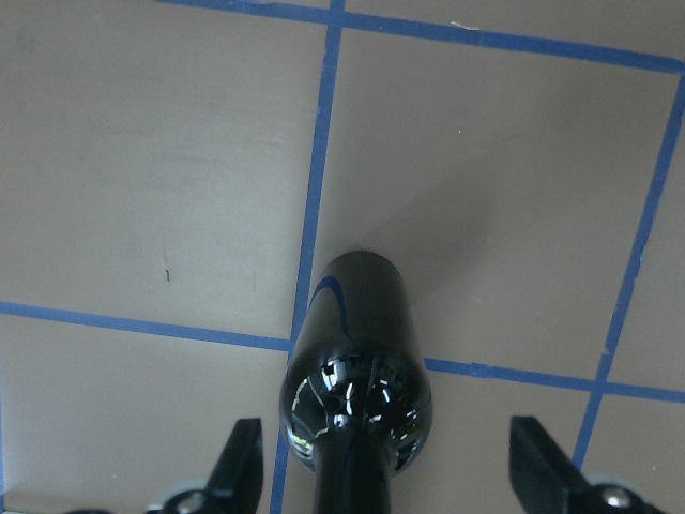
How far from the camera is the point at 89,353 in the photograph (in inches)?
15.49

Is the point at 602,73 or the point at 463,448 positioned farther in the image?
the point at 463,448

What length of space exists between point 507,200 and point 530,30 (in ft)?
0.37

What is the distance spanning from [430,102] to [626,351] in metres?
0.24

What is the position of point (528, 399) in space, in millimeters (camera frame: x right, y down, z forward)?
(143, 114, 392)

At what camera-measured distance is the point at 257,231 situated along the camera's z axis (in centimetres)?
36.6

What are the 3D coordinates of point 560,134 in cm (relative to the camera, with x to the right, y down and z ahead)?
(14.8, -8.5, 34.4)

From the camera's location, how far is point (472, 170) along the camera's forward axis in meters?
0.35

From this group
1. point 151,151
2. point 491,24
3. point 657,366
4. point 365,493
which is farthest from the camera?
point 657,366

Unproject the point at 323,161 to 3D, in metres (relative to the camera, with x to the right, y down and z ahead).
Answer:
(-0.017, -0.068, 0.353)

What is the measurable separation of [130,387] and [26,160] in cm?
18.9

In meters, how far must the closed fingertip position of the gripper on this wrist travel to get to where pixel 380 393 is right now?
0.04

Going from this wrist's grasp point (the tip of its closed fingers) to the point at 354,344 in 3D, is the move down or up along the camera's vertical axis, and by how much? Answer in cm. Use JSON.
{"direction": "up", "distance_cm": 2.0}

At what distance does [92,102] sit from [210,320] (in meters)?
0.18

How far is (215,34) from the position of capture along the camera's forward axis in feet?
1.10

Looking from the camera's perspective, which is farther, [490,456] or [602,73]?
[490,456]

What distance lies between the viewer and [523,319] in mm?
377

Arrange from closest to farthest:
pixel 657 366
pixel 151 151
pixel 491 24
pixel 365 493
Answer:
1. pixel 365 493
2. pixel 491 24
3. pixel 151 151
4. pixel 657 366

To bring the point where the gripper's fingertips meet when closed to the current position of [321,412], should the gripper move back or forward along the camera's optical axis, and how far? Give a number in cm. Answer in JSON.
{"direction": "forward", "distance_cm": 4.2}

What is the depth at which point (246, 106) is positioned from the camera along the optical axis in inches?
13.59

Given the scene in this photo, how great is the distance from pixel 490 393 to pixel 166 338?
259mm

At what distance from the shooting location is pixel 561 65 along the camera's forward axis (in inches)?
13.11

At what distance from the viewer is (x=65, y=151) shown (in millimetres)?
356

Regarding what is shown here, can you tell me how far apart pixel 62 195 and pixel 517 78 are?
335mm

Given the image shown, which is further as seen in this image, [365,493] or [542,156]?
[542,156]

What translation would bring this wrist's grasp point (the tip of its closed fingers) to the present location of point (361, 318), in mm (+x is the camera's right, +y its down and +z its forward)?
(-5, -29, 76)

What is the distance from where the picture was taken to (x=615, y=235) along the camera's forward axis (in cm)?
35.9
